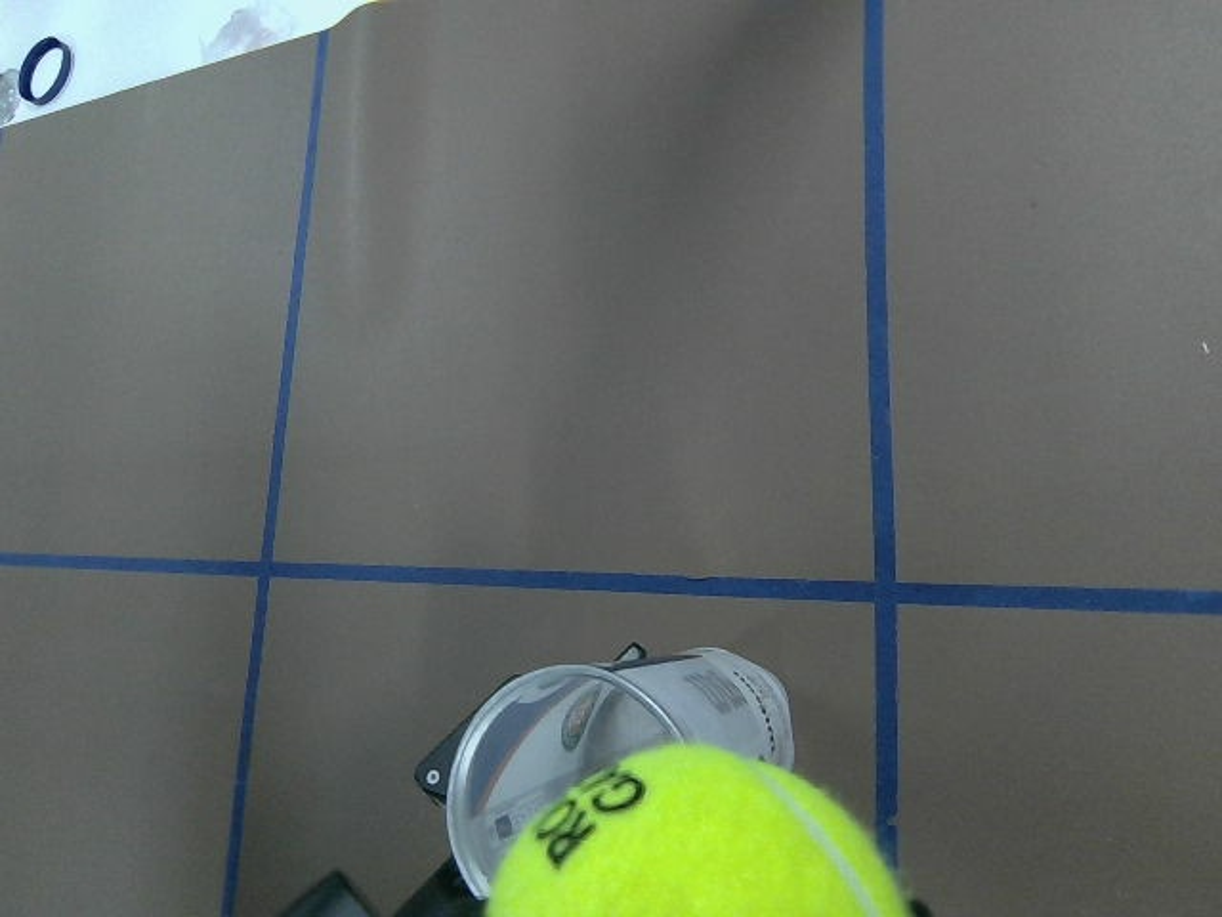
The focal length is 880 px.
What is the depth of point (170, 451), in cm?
65.2
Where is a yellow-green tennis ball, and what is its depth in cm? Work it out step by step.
Position in the image: (684, 830)
Edges: (526, 831), (862, 831)
Span in the image = 862 − 526 = 336 px
True span ≈ 5.1 cm
Depth = focal length × true span ÷ span in the image = 880 × 5.1 ÷ 336 = 13.4 cm
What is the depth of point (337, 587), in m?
0.565
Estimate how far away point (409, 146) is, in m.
0.603
